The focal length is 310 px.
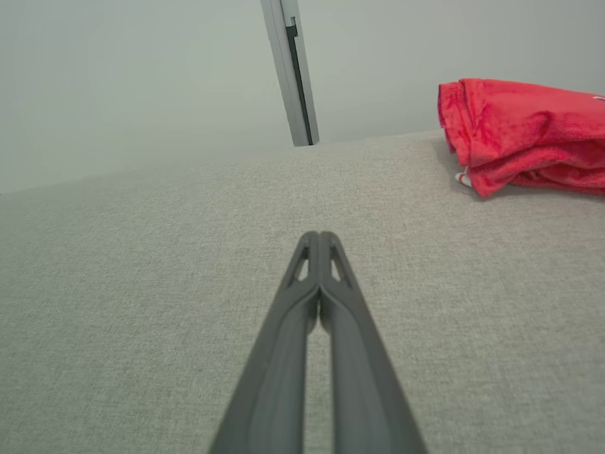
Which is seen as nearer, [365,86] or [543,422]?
[543,422]

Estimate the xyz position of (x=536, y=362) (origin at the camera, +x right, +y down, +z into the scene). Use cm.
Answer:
(12.0, 7.0, 14.8)

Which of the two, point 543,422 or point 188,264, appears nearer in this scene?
point 543,422

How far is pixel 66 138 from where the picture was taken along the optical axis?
2.722ft

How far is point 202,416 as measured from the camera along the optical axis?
0.165 metres

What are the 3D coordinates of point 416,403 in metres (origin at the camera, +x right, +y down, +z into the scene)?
(0.056, 0.087, 0.147)

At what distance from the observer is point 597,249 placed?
0.625ft

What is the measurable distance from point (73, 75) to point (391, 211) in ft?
2.708

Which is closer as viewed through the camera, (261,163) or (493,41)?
(261,163)

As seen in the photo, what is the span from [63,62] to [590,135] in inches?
37.18

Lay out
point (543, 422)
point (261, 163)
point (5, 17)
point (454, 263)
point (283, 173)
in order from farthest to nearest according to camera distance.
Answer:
point (5, 17) > point (261, 163) > point (283, 173) > point (454, 263) > point (543, 422)

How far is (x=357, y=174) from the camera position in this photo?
1.063 feet

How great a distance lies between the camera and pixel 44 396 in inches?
7.62

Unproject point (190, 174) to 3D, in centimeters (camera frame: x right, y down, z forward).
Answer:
(-14.8, -7.0, 42.0)

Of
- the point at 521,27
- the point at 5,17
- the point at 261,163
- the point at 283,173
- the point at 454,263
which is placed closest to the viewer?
the point at 454,263

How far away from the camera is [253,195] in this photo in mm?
328

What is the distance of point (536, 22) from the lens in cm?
53.6

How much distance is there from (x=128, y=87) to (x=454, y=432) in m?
0.852

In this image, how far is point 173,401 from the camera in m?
0.174

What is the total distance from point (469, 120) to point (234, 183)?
10.00 inches

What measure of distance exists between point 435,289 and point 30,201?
22.22 inches

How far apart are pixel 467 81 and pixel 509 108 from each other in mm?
67

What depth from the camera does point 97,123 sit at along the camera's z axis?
0.786 m
